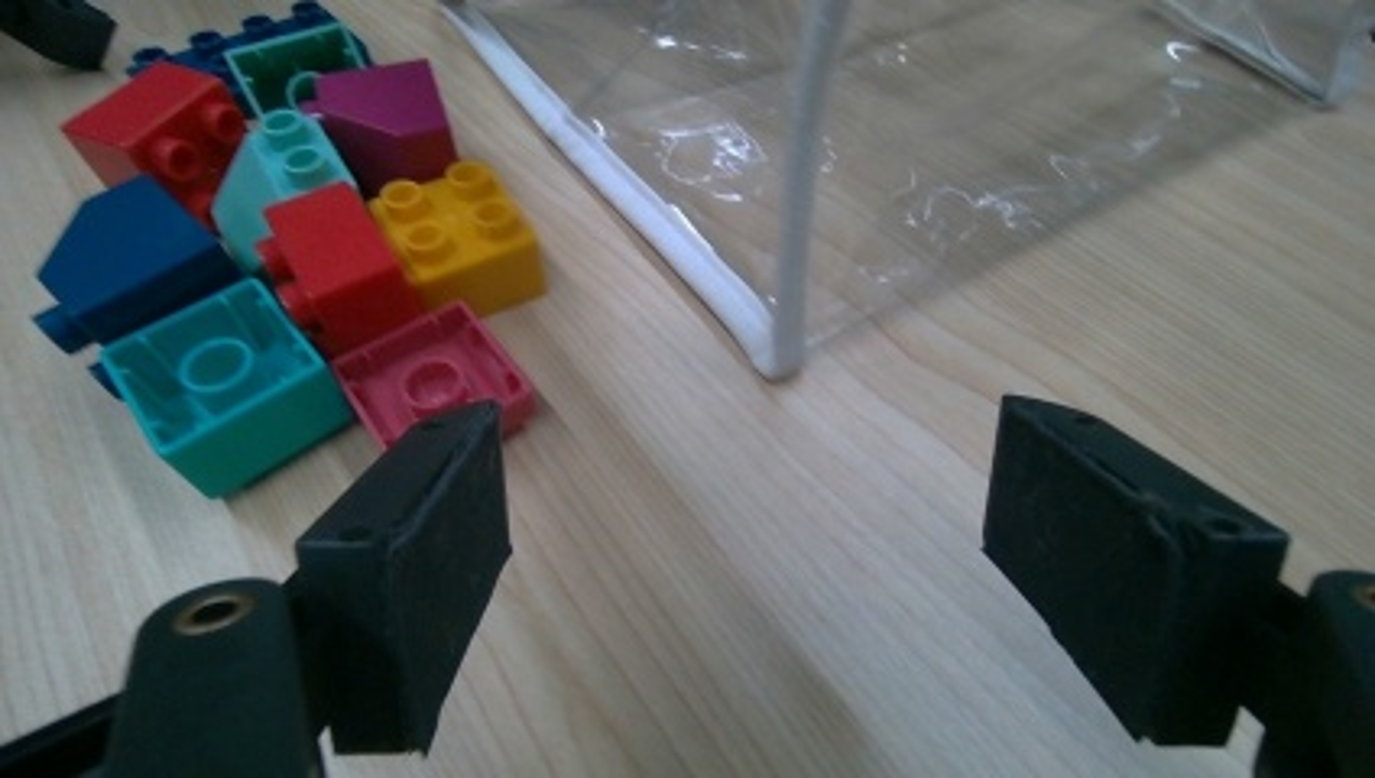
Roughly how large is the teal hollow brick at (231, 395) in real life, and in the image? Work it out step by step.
Physical span ≈ 3.5 cm
Endpoints: (181, 312), (275, 467)
Span in pixels = √((275 - 181)² + (467 - 312)²) = 181 px
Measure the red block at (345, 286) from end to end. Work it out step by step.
Physical span ≈ 3.5 cm
Endpoints: (300, 196), (371, 338)
Span in pixels = √((371 - 300)² + (338 - 196)²) = 159 px
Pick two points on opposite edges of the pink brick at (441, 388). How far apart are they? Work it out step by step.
Physical span ≈ 3.2 cm
Endpoints: (365, 427), (507, 356)
Span in pixels = √((507 - 365)² + (427 - 356)²) = 159 px
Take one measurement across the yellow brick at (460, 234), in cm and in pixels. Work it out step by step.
Physical span ≈ 3.5 cm
Endpoints: (430, 182), (503, 308)
Span in pixels = √((503 - 430)² + (308 - 182)²) = 146 px
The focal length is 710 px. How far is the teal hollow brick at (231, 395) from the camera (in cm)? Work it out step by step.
Distance from the camera = focal length × physical span / span in pixels = 710 × 3.5 / 181 = 13.7 cm
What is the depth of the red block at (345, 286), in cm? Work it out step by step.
Distance from the camera = focal length × physical span / span in pixels = 710 × 3.5 / 159 = 15.6 cm
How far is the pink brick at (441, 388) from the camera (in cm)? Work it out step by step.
Distance from the camera = focal length × physical span / span in pixels = 710 × 3.2 / 159 = 14.3 cm
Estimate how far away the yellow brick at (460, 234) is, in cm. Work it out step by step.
Distance from the camera = focal length × physical span / span in pixels = 710 × 3.5 / 146 = 17.0 cm
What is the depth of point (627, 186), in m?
0.205
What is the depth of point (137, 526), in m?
0.140
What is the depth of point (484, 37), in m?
0.246
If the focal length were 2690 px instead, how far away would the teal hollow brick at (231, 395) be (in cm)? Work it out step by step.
Distance from the camera = focal length × physical span / span in pixels = 2690 × 3.5 / 181 = 52.0 cm
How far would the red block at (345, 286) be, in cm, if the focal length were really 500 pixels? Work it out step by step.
Distance from the camera = focal length × physical span / span in pixels = 500 × 3.5 / 159 = 11.0 cm
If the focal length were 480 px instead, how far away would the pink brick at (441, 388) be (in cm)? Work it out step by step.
Distance from the camera = focal length × physical span / span in pixels = 480 × 3.2 / 159 = 9.7 cm
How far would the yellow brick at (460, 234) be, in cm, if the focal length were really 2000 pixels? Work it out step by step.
Distance from the camera = focal length × physical span / span in pixels = 2000 × 3.5 / 146 = 47.9 cm
